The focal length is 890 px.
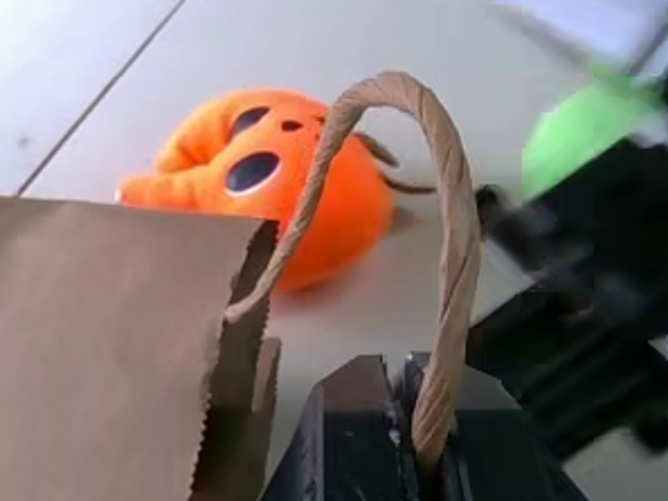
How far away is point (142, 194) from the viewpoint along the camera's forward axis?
328mm

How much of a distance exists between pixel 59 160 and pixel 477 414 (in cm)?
33.5

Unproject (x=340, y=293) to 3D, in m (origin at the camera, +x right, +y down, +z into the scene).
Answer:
(0.002, 0.015, 0.313)

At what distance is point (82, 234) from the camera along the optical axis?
0.21m

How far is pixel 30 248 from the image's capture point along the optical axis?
0.21 m

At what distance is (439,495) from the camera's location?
0.07m

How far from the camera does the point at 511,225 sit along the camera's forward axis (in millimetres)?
178

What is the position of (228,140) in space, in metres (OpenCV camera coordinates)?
(-0.040, -0.040, 0.331)

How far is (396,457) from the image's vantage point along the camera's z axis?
0.07 meters

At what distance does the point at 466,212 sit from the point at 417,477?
0.94 inches

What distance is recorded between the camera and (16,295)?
0.20 meters

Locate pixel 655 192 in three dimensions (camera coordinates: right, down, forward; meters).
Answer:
(0.060, -0.011, 0.170)

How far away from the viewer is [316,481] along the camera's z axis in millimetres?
67

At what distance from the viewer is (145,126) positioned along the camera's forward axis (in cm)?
40.1
